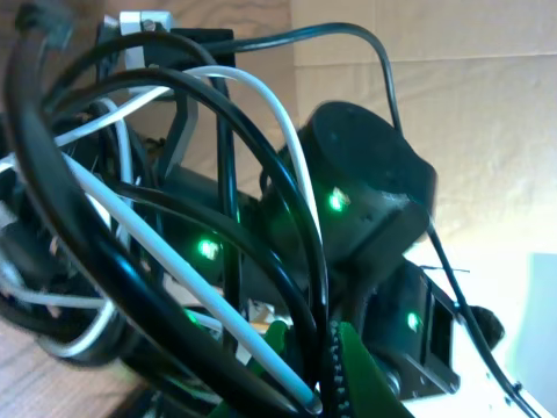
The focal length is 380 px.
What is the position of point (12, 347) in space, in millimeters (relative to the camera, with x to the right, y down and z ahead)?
(-215, 113, 325)

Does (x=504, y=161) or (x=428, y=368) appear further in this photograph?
(x=504, y=161)

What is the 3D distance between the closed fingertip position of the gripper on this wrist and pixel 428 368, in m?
0.135

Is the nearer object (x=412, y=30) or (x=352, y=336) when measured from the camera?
(x=352, y=336)

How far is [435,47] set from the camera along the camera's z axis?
0.688 meters

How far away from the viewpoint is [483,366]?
222 mm

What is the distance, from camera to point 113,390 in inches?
16.71

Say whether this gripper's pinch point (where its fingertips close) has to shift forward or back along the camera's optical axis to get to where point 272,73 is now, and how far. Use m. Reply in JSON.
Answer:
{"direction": "forward", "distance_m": 0.619}

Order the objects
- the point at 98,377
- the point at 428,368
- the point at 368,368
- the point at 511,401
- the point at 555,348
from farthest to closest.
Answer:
the point at 555,348, the point at 98,377, the point at 511,401, the point at 428,368, the point at 368,368

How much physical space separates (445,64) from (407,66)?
0.070 meters

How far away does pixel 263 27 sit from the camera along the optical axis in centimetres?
66.7

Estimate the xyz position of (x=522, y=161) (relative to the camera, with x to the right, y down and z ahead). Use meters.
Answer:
(0.489, -0.094, 0.707)

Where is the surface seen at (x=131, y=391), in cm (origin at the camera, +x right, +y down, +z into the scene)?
(-16.8, 21.1, 44.9)

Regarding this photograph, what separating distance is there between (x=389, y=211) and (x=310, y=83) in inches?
28.31

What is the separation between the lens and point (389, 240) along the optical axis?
6.10 inches

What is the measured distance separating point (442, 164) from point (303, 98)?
333 millimetres

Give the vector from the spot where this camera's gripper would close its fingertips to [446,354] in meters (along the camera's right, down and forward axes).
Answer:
(0.089, 0.051, 0.115)

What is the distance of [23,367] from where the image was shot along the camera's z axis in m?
0.335

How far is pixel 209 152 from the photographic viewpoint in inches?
21.41

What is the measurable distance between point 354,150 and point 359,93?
68.6 cm

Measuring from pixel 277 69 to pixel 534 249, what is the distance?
25.87 inches

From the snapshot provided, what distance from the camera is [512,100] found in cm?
67.5

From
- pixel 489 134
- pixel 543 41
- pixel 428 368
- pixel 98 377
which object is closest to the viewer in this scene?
pixel 428 368

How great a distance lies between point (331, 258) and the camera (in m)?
0.166

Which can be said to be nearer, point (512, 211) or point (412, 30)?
point (412, 30)

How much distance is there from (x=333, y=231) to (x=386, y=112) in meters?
0.691

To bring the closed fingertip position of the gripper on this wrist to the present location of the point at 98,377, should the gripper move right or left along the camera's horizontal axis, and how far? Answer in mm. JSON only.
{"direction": "left", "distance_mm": 193}
